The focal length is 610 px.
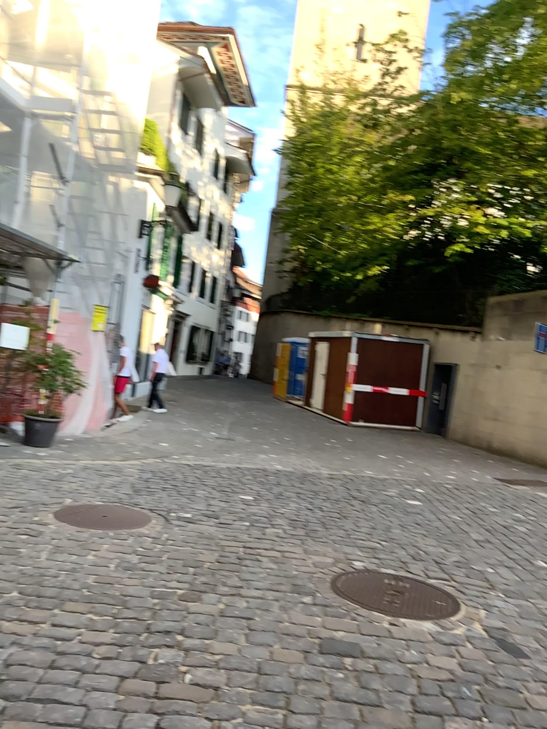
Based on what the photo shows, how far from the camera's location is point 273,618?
3084 mm

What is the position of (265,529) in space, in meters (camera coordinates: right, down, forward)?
(-0.06, 1.32, 4.64)

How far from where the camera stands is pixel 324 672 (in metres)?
2.59

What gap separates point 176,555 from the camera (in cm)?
387

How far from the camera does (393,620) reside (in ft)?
10.6

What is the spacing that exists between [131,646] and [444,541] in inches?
117

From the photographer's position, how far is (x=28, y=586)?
125 inches

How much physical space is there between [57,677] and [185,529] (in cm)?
206

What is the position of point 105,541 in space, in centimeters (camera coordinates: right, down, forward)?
(-110, 121, 399)

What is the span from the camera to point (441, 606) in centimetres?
340

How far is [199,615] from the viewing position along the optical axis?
9.92ft

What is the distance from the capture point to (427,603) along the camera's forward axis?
3424 mm

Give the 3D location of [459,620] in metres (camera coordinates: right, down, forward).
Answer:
(1.01, 1.44, 3.31)

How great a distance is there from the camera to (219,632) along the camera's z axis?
2859 mm
